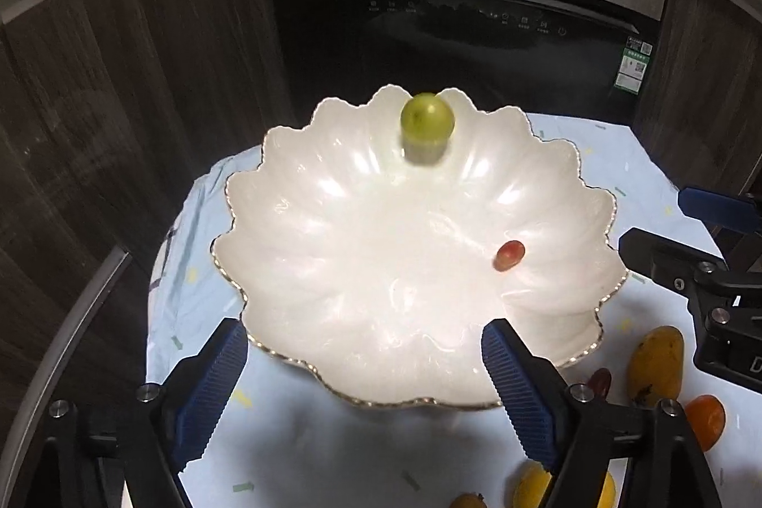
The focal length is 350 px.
Measuring sideways from the red grape seen at <510, 253>, which edge of the frame, right or left, could a ruler reach only in the longest distance? Left
If the photo were read like a map with north at the top, which of the red grape seen at <510, 253> or the green grape seen at <426, 118> would be further south? The red grape
